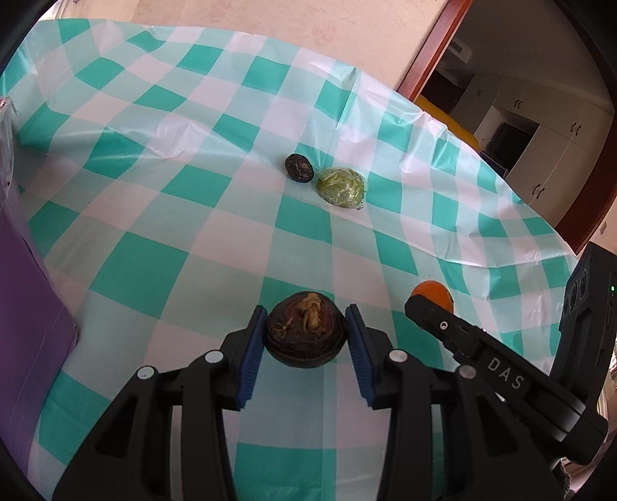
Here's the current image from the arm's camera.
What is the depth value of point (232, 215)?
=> ~203 mm.
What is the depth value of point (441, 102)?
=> ~3107 mm.
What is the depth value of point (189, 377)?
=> ~61 mm.
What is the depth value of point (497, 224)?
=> ~340 mm.
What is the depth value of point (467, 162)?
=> ~356 mm.
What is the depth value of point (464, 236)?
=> ~343 mm.
